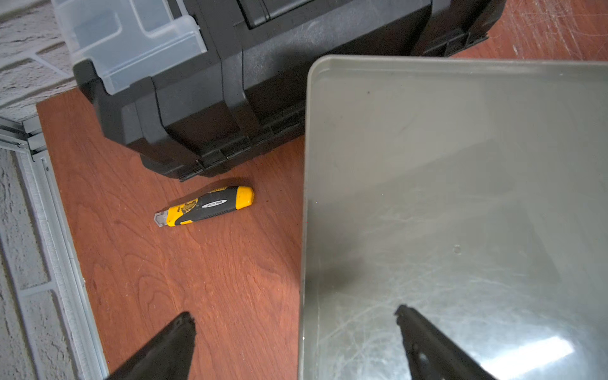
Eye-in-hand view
(1) Left/right offset of the yellow-black utility knife located at column 226, row 199 with respect to the end effector in centimeters? Round it.
Solution: 11 left
